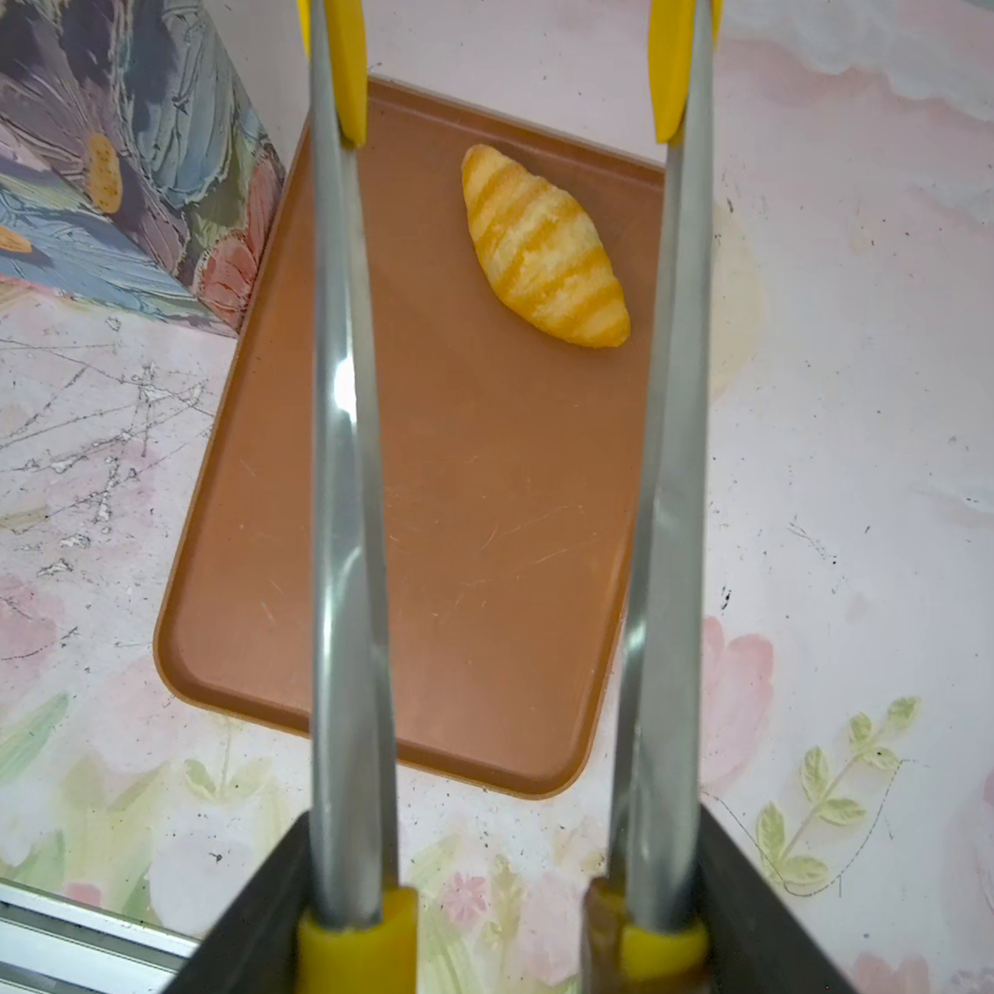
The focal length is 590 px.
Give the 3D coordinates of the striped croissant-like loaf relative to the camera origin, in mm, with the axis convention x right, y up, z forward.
(29, 127, 340)
